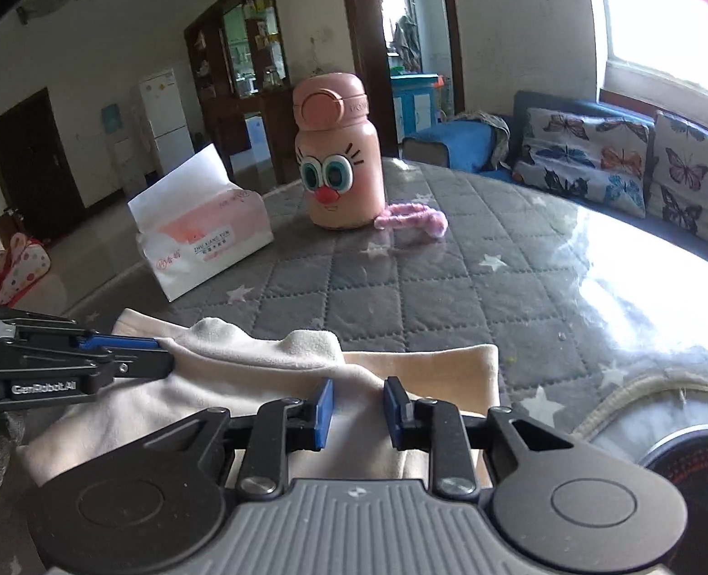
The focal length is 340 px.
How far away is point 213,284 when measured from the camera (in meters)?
0.291

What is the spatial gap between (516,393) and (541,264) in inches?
5.34

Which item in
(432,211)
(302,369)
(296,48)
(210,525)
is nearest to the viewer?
(210,525)

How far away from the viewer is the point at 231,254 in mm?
302

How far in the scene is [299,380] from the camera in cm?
15.3

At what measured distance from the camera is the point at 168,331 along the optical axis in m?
0.223

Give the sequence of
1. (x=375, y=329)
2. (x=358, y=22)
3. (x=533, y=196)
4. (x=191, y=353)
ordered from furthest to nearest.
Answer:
(x=358, y=22) → (x=533, y=196) → (x=375, y=329) → (x=191, y=353)

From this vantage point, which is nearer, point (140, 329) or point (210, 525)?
point (210, 525)

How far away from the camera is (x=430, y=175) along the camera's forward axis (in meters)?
0.436

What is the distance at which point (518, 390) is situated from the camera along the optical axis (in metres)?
0.164

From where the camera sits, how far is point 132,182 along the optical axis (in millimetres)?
3632

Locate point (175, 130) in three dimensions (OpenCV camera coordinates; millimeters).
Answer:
(-2241, -2015, 3506)

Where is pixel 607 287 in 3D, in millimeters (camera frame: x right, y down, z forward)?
(206, -3, 218)

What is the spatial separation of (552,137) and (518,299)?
1.427 metres

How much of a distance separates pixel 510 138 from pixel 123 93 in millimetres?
4462

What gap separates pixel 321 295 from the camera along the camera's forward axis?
0.835 ft

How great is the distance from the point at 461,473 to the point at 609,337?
19.4cm

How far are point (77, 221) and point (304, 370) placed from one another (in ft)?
16.222

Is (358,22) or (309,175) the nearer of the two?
(309,175)

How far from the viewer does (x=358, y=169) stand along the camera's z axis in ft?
0.976

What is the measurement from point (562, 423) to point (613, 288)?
0.144 m

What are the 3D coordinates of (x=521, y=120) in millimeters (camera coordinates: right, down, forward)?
(803, -819, 1347)

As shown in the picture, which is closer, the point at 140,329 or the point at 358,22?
the point at 140,329
